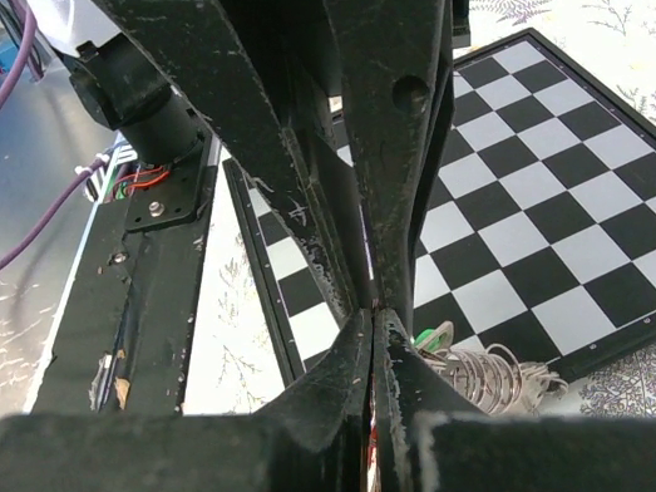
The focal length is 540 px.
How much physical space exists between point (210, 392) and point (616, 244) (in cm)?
29.0

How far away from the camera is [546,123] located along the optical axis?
0.416 metres

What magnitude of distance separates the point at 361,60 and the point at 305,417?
6.5 cm

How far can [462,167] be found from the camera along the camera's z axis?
1.356 feet

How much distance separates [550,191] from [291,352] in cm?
21.2

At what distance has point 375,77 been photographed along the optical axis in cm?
10.5

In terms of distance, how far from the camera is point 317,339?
1.178 ft

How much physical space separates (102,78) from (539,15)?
16.48 inches

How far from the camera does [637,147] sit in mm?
373

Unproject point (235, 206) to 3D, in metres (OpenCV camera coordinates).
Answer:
(-0.076, -0.033, 0.465)

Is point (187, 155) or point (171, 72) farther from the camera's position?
point (187, 155)

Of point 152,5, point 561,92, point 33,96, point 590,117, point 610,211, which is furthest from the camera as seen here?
point 33,96

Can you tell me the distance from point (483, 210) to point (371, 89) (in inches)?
11.53

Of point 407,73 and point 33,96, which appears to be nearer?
point 407,73

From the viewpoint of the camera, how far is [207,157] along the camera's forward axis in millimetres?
544

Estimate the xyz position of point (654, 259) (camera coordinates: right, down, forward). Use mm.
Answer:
(202, 8, 318)

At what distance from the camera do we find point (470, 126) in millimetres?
438

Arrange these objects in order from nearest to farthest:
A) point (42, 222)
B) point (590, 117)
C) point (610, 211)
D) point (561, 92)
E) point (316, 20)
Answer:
point (316, 20), point (610, 211), point (590, 117), point (561, 92), point (42, 222)

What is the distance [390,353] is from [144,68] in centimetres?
42.7

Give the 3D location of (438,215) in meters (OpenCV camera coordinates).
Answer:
(0.081, -0.022, 0.391)

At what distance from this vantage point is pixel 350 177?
164 mm

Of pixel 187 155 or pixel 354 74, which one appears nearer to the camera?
pixel 354 74

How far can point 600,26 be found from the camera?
0.500 metres
